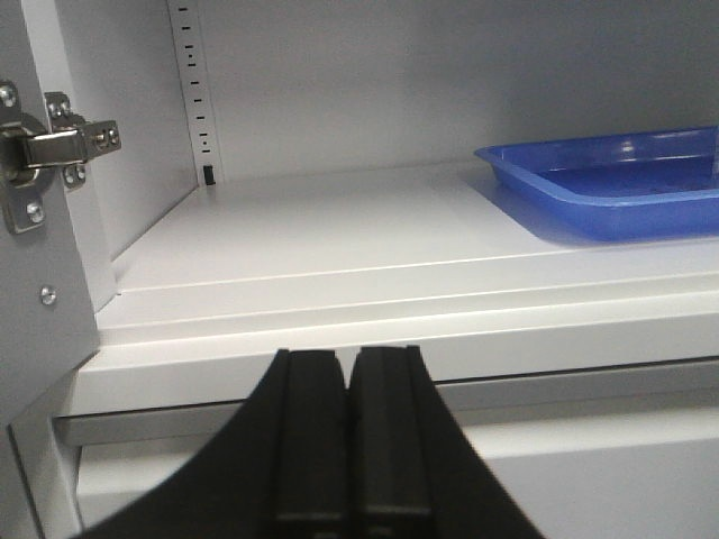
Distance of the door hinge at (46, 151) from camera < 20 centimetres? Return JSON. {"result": false}
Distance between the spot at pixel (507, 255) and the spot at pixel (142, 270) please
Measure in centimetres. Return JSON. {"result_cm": 24.5}
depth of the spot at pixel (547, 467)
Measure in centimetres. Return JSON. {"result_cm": 28.9}
